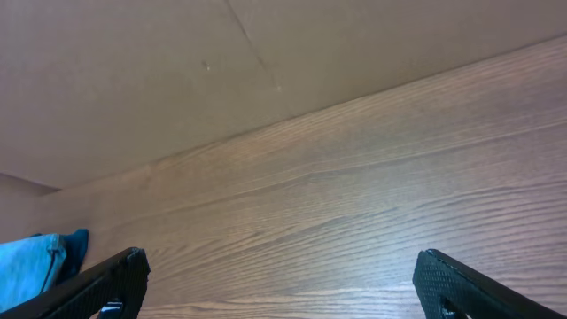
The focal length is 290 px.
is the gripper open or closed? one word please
open
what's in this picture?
it shows a brown wood-grain surface against a plain beige-brown wall, with two black gripper fingers at the bottom corners and something teal and fabric-like at the left edge.
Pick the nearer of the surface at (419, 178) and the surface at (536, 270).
the surface at (536, 270)
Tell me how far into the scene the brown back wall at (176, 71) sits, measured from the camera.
about 55.1 cm
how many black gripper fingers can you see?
there are two black gripper fingers in view.
